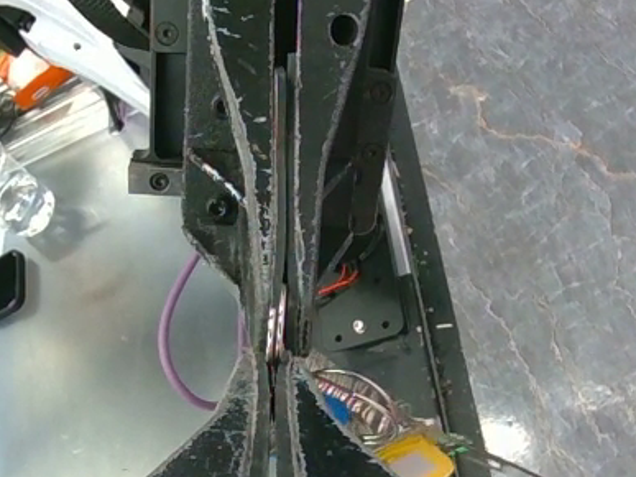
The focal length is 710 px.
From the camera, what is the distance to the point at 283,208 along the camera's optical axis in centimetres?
15.6

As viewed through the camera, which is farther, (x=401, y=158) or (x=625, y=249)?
(x=401, y=158)

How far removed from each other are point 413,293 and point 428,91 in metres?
0.20

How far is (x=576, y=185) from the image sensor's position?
54.9 cm

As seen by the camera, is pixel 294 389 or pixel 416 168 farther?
pixel 416 168

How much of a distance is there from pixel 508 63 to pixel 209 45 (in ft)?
1.60

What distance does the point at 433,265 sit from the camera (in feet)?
1.89

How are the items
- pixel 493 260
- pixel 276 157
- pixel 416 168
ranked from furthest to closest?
pixel 416 168 → pixel 493 260 → pixel 276 157

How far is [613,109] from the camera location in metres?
0.56

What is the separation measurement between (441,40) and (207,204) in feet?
1.71

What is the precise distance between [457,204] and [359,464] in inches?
20.16

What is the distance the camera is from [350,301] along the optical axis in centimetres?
57.7

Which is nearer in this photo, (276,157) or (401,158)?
(276,157)

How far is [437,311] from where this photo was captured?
557 mm

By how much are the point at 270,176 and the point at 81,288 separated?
2.031 feet

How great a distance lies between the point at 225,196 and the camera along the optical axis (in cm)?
19.5

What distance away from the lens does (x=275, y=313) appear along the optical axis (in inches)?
5.74

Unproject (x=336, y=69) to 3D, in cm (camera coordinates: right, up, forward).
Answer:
(0.4, 4.0, 17.4)

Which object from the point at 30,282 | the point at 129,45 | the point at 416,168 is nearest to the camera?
the point at 129,45

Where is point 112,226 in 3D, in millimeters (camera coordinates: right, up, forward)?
(-219, 13, 746)

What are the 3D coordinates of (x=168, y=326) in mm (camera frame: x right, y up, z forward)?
(-140, -82, 650)

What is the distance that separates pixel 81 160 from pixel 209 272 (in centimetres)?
26.3

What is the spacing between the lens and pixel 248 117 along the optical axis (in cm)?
16.5
